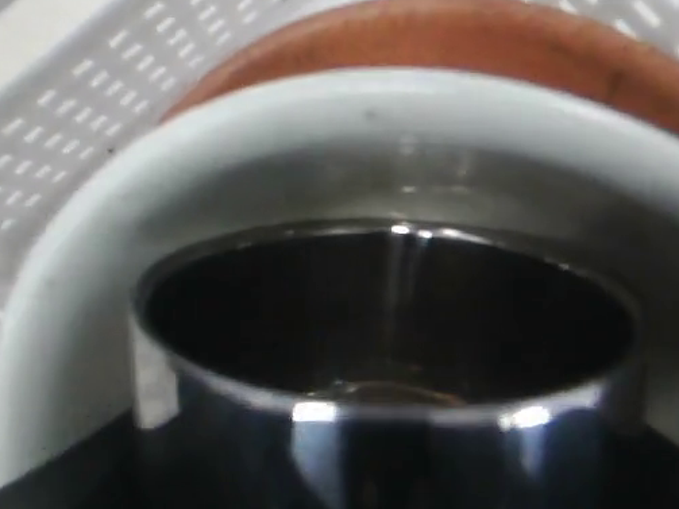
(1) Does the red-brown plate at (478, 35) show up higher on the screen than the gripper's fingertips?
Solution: Yes.
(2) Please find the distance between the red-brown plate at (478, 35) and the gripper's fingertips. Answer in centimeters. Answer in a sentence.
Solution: The Euclidean distance from the gripper fingertips to the red-brown plate at (478, 35) is 7.7 cm.
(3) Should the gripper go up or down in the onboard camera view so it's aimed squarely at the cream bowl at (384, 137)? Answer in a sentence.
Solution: For the jaws to point directly at the cream bowl at (384, 137), the camera frame direction is up.
